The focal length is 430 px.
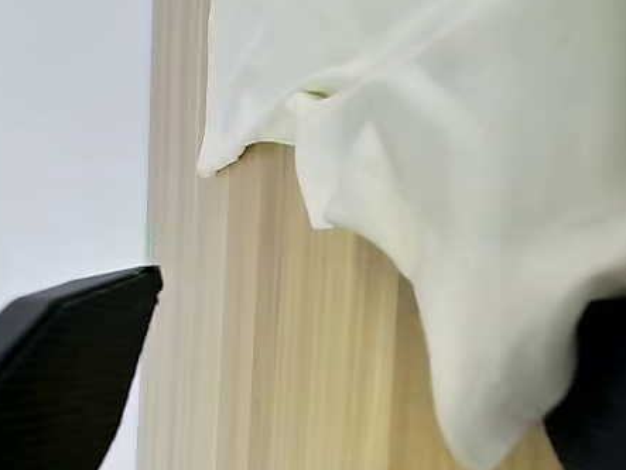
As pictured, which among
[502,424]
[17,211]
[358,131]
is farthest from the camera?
[17,211]

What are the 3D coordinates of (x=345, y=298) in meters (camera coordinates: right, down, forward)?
(0.012, 0.024, 0.163)

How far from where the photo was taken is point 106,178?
0.59 meters

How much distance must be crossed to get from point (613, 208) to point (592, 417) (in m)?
0.03

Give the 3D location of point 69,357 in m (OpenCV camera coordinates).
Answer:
(-0.036, 0.018, 0.066)

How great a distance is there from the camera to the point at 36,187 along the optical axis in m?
0.56

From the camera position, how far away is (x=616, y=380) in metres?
0.06

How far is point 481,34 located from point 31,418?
0.11 meters

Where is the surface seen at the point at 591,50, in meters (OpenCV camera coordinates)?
(0.054, -0.036, 0.082)

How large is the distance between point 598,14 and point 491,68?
22 millimetres

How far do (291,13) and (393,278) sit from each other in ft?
0.47

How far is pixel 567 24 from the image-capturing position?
0.09m

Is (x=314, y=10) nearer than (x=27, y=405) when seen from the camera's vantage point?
No

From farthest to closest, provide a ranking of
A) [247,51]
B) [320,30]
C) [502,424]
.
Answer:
[247,51] → [320,30] → [502,424]

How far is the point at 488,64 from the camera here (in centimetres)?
9.7

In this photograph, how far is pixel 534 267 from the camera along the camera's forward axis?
2.86 inches

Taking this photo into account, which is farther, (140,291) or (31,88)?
(31,88)

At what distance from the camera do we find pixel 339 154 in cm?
14.3

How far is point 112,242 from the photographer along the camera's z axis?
0.60 metres

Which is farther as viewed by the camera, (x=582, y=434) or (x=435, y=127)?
(x=435, y=127)

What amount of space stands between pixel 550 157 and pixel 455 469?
0.284 feet

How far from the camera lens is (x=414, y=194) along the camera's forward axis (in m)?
0.10
